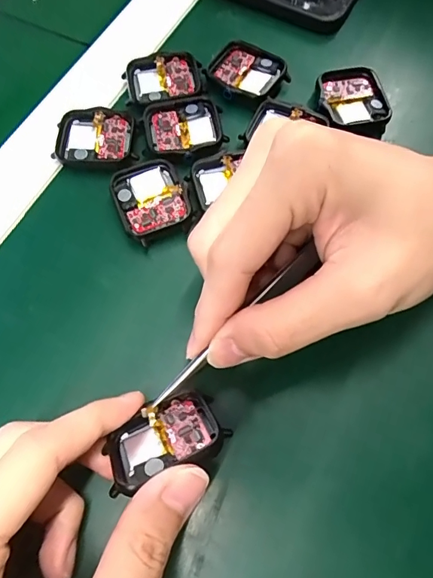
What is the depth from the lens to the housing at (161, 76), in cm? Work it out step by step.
Edges: (126, 82), (200, 66)
True size across the line of sight: about 4.6 cm
Size in pixels = sqrt((200 - 126)^2 + (82 - 66)^2) = 76 px
Focal length: about 430 px
Distance = focal length * true size / size in pixels = 430 * 4.6 / 76 = 26.0 cm
